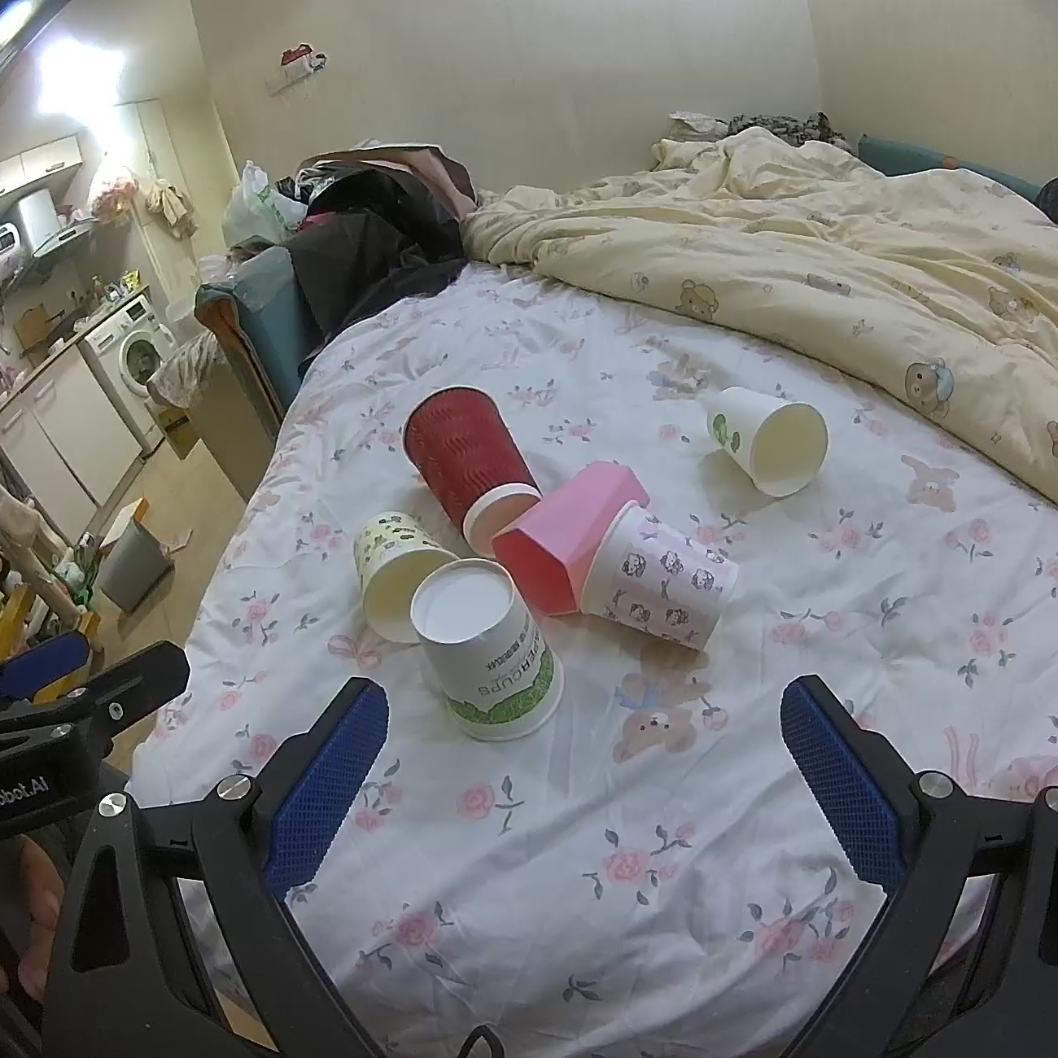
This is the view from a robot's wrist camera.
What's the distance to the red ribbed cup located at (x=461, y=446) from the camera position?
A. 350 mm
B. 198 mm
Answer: A
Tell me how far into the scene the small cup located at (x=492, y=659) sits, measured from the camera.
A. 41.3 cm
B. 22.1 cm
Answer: B
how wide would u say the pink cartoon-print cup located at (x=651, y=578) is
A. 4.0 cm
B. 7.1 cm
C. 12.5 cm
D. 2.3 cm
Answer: B
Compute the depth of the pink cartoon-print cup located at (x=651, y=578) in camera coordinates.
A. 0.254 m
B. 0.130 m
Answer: A
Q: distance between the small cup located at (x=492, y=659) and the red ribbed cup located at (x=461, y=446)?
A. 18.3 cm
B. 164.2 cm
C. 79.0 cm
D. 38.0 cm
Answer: A
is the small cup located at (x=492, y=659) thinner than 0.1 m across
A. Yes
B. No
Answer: A
